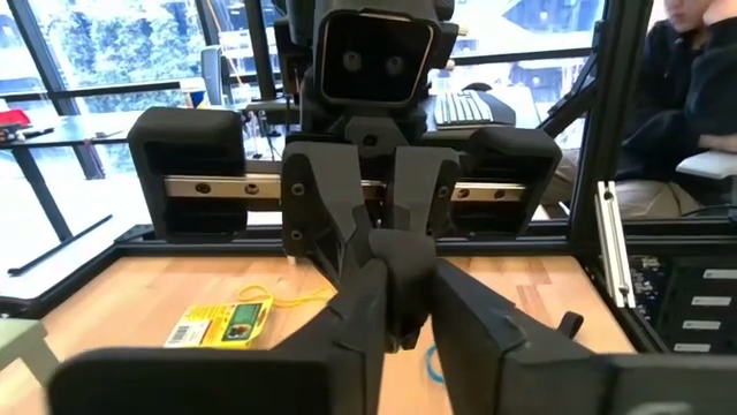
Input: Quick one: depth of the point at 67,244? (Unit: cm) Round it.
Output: In this image, the depth of the point at 67,244 is roughly 244 centimeters.
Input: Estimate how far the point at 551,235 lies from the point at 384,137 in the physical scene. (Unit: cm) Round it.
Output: The distance separating the point at 384,137 and the point at 551,235 is roughly 47 centimeters.
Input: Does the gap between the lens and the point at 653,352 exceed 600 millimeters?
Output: no
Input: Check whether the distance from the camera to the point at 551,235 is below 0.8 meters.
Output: yes
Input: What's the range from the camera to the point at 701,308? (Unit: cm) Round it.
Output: In this image, the depth of the point at 701,308 is roughly 51 centimeters.
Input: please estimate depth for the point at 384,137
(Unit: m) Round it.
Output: The point at 384,137 has a depth from the camera of 0.17 meters.
